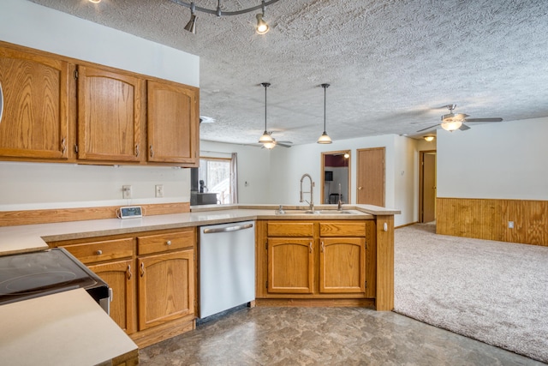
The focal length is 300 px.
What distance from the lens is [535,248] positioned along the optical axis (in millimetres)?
5281

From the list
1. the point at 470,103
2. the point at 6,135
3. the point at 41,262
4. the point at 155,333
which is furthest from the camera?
the point at 470,103

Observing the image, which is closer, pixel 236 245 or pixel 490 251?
pixel 236 245

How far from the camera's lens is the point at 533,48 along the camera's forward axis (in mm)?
2652

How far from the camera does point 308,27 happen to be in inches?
91.1

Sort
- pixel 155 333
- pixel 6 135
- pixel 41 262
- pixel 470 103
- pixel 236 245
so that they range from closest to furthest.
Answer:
1. pixel 41 262
2. pixel 6 135
3. pixel 155 333
4. pixel 236 245
5. pixel 470 103

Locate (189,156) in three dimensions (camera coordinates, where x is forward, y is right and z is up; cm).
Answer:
(274, -77, 24)

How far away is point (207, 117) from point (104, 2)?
3.64 m

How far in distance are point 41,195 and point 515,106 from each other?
243 inches

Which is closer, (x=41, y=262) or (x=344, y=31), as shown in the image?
(x=41, y=262)

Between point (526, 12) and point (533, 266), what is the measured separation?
367 cm

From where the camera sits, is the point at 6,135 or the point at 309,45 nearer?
the point at 6,135

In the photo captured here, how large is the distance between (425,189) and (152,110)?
786cm

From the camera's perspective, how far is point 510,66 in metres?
3.05

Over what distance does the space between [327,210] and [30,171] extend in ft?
8.73

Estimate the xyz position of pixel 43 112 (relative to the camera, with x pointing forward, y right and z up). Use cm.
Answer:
(201, -155, 47)

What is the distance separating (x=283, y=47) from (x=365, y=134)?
508 cm

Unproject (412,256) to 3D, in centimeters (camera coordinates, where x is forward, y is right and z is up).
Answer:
(470, 218, -116)

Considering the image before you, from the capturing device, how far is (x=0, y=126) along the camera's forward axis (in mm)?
1851

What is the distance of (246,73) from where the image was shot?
3342 mm

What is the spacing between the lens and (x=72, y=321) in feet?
2.35

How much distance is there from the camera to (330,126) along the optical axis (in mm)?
6379

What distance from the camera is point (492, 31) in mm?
2348
